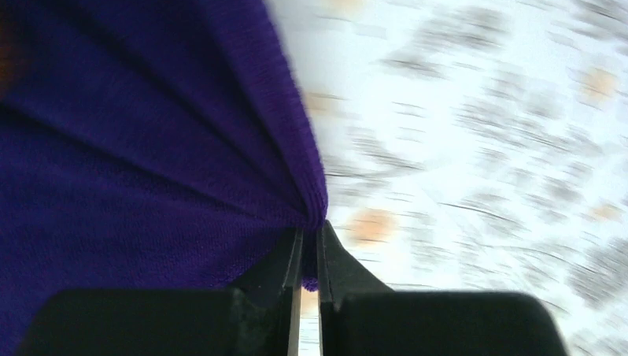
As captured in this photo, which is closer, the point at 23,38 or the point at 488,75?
the point at 23,38

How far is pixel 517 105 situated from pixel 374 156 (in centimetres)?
7.6

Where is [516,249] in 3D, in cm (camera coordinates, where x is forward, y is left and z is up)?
(19.5, -11.8, -4.2)

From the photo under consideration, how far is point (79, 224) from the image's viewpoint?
0.397 feet

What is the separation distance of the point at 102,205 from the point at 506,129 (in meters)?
0.180

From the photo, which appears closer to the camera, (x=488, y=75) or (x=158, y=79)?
(x=158, y=79)

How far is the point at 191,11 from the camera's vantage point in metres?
0.111

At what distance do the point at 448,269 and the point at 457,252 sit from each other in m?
0.012

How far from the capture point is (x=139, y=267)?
0.430 feet

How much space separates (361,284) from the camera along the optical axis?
3.08 inches

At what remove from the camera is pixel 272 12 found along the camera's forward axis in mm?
126

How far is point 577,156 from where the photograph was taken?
0.181 metres

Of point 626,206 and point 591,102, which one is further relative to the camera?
point 626,206

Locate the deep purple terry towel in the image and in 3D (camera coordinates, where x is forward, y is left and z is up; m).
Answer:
[123,169], at (0.120, 0.068, 0.003)

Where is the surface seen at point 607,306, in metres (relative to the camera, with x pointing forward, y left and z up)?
(0.233, -0.205, -0.090)

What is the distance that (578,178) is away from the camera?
187 millimetres

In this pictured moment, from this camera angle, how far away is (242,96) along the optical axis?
120 millimetres

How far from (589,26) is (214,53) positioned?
0.560 feet
